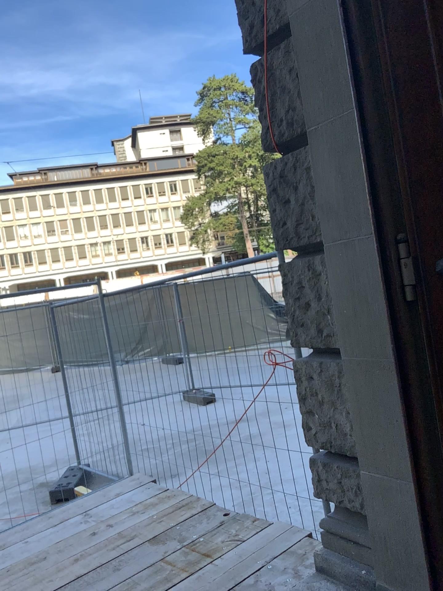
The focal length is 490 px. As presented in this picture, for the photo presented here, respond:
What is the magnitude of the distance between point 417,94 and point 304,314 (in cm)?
116

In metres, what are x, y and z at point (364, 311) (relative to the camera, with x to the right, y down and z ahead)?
(0.60, 0.09, 2.06)

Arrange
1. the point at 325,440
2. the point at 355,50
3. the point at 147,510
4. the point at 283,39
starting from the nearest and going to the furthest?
the point at 355,50 < the point at 283,39 < the point at 325,440 < the point at 147,510

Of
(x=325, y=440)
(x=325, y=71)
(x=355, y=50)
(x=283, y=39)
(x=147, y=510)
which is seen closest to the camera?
(x=355, y=50)

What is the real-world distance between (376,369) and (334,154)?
2.99 feet

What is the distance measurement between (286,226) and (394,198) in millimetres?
836

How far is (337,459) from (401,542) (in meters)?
0.47

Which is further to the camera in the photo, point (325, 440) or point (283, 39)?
point (325, 440)

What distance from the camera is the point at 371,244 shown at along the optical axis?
1.98 meters

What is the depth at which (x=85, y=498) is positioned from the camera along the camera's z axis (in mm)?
3996

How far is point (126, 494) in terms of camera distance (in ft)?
12.9

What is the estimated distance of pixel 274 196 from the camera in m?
2.54

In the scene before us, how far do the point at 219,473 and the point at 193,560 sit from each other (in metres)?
2.13

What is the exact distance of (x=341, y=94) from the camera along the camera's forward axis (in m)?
1.99

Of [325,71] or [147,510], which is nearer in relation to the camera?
[325,71]

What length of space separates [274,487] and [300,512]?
533mm

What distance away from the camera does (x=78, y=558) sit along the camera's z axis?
3068 millimetres

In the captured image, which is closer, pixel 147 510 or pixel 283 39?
pixel 283 39

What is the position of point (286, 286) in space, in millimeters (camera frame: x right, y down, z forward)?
(339, -14, 2547)

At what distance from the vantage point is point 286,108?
7.53 ft

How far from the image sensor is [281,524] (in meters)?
3.32

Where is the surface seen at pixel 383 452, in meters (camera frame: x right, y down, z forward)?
(0.67, 0.67, 2.03)

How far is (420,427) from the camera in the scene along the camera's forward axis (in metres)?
1.68
